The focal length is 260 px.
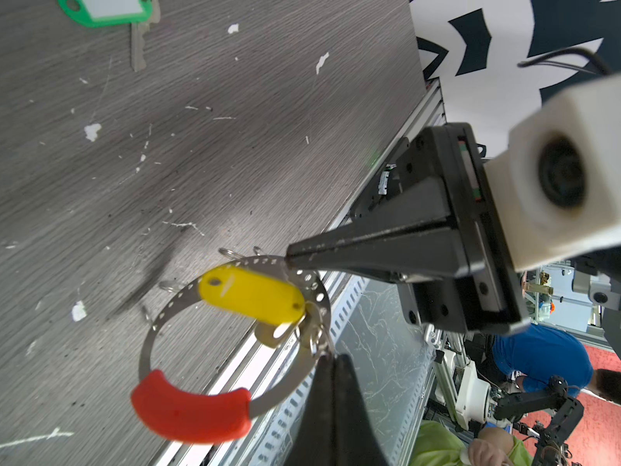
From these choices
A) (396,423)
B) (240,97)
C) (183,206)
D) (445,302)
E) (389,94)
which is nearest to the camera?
(445,302)

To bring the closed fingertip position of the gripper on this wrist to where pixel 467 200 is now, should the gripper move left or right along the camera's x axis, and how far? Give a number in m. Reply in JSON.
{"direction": "right", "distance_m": 0.068}

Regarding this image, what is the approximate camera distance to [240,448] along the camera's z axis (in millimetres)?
269

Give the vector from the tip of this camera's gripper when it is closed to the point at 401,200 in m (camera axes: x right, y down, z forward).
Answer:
(0.036, -0.062, 0.024)

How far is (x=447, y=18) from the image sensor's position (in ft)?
1.52

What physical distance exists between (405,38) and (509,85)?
0.23 meters

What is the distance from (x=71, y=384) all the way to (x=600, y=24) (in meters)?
0.73

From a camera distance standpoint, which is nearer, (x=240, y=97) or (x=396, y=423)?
(x=240, y=97)

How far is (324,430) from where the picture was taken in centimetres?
6.6

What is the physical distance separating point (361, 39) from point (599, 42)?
1.290ft

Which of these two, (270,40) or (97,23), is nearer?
(97,23)

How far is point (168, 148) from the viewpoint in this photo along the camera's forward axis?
0.20 meters

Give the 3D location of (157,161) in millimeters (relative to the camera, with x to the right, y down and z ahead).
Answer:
(-110, -49, 198)

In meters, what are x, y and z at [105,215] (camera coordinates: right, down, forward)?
(-0.132, -0.011, 0.181)

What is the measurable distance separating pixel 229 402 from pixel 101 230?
0.449 feet

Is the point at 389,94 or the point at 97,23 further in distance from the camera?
the point at 389,94

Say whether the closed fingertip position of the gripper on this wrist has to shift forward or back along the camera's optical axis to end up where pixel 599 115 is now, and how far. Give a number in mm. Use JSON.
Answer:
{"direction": "back", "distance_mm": 38}

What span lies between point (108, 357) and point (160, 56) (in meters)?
0.20

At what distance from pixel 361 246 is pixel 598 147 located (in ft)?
0.27

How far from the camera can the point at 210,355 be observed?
0.24m

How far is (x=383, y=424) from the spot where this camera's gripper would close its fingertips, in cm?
48.8

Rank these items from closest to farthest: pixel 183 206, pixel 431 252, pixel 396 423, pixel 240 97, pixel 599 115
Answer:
1. pixel 599 115
2. pixel 431 252
3. pixel 183 206
4. pixel 240 97
5. pixel 396 423

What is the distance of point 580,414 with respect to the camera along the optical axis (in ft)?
2.04

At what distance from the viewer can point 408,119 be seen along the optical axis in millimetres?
462

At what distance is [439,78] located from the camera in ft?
1.77

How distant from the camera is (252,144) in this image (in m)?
0.25

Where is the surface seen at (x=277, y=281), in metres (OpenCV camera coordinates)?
(-0.015, 0.021, 0.128)
